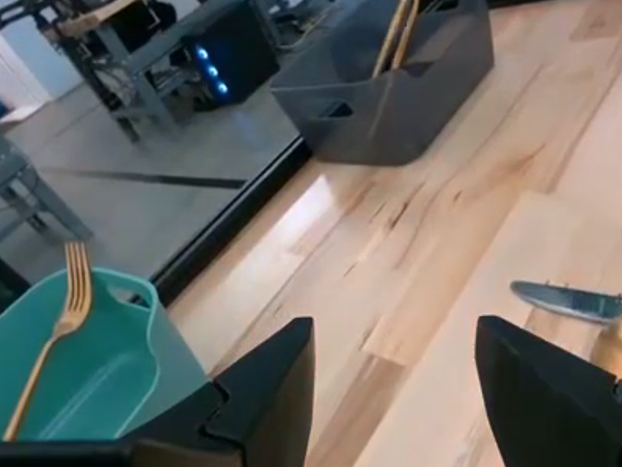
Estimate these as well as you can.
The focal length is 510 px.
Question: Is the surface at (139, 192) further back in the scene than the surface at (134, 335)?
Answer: Yes.

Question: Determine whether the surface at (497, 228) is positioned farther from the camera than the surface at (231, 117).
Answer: No.

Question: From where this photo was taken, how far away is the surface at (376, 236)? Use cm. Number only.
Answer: 36.7

